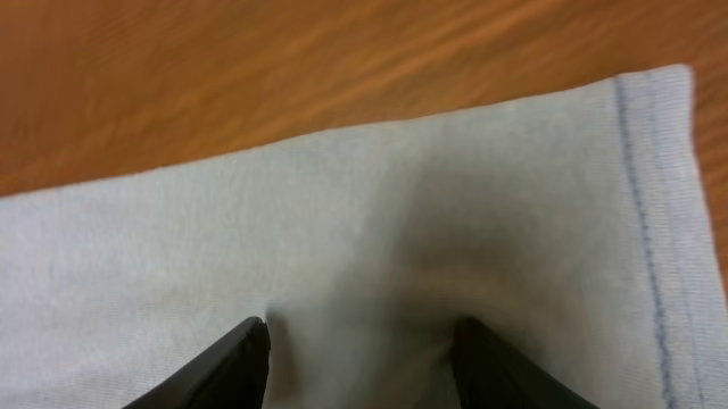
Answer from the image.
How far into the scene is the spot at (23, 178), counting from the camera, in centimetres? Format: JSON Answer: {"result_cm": 12.5}
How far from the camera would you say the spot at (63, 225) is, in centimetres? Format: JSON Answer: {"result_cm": 12.0}
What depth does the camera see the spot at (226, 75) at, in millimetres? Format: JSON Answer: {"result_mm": 117}
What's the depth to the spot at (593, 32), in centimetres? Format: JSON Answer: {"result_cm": 9.9}
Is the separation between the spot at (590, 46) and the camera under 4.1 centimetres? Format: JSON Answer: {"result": false}
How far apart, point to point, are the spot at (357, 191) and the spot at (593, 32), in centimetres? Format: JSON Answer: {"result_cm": 7.7}
